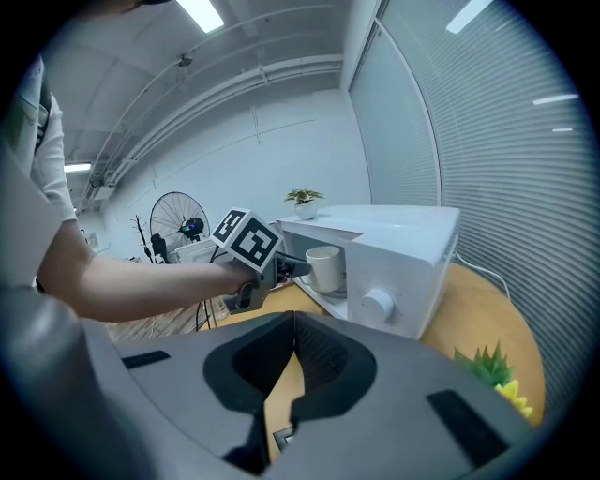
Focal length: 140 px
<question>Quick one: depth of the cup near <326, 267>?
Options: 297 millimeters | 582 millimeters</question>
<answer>297 millimeters</answer>
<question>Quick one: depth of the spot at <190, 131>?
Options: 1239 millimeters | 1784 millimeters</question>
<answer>1784 millimeters</answer>
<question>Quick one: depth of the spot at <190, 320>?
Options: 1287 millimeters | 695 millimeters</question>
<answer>1287 millimeters</answer>
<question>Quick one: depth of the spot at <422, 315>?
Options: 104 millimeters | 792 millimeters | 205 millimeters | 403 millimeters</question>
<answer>104 millimeters</answer>
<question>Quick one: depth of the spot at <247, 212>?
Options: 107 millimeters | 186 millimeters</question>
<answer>186 millimeters</answer>
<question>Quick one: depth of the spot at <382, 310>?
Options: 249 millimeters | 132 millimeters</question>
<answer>132 millimeters</answer>
